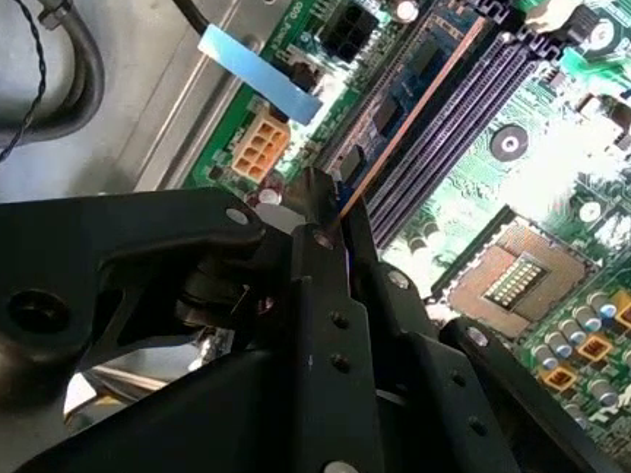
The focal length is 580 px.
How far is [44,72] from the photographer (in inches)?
6.42

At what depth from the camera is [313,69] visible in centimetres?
16.4

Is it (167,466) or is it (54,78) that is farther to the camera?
(54,78)

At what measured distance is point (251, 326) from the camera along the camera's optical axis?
0.109 metres

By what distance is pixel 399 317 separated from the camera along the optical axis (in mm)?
113

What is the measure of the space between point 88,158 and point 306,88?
0.265ft

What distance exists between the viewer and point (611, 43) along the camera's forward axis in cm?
16.9

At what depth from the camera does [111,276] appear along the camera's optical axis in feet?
0.280

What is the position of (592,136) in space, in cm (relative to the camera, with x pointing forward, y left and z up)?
(18.3, -8.8, 3.2)

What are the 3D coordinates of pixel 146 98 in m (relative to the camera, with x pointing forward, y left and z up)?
(0.183, 0.054, 0.044)

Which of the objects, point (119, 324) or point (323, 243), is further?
point (323, 243)

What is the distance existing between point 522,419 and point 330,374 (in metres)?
0.042

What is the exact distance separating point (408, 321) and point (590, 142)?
0.110 meters

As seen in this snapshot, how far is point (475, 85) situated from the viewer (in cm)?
16.6

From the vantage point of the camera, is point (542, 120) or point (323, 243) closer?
point (323, 243)

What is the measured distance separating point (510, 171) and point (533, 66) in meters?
0.036

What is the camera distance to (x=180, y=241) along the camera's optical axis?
97 mm
